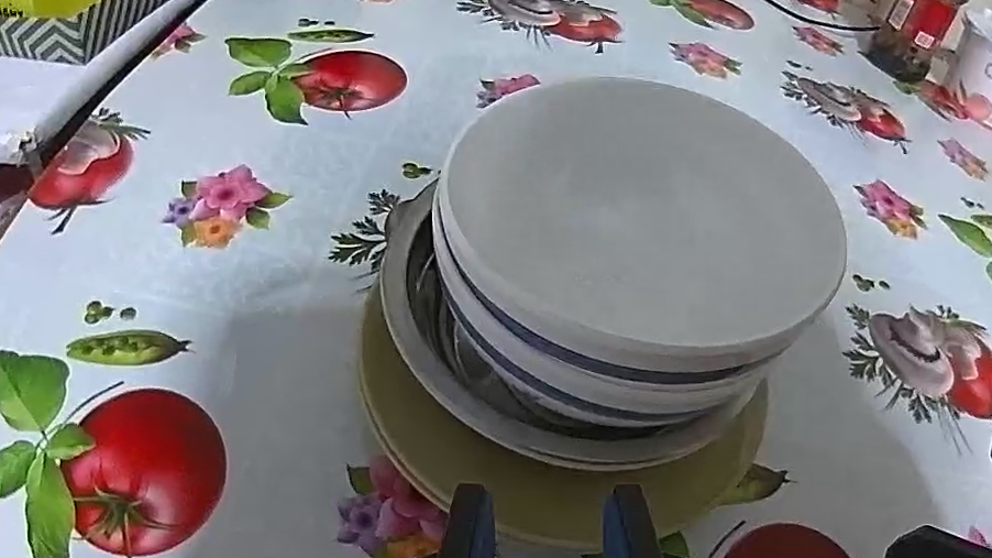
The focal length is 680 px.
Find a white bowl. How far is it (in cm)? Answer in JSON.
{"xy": [629, 219], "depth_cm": 16.9}
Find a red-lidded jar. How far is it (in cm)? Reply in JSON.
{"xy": [922, 15], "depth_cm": 49.9}
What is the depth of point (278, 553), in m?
0.21
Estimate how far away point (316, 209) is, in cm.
30.0
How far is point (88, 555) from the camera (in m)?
0.19
